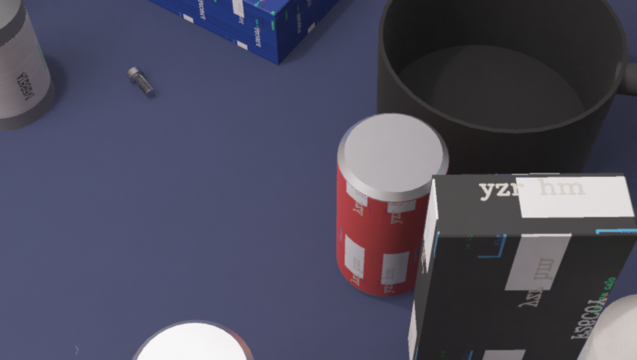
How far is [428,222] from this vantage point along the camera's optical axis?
482 mm

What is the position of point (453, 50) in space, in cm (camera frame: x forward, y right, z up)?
(75.2, 11.0, 10.5)

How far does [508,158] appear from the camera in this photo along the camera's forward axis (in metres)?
0.609

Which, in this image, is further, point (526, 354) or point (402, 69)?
point (402, 69)

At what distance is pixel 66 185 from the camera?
0.683 metres

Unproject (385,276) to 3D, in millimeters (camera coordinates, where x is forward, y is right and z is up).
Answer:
(599, 44, -63)

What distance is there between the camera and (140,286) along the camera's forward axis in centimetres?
63.3

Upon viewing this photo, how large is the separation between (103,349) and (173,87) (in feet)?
0.752

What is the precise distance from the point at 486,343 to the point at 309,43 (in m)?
0.325

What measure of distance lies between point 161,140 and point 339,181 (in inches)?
8.11

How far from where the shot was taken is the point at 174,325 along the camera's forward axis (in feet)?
1.580

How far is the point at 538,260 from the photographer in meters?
0.460

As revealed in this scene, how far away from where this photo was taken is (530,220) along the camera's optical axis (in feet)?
1.463

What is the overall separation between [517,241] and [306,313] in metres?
0.211

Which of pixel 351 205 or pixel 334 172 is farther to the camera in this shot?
pixel 334 172

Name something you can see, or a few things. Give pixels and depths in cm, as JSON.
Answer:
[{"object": "can", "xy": [384, 200], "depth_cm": 52.9}, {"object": "bolt", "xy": [140, 81], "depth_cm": 72.9}, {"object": "pot", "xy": [505, 78], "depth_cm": 73.4}]

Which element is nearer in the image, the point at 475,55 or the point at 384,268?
the point at 384,268

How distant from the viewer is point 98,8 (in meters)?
0.791
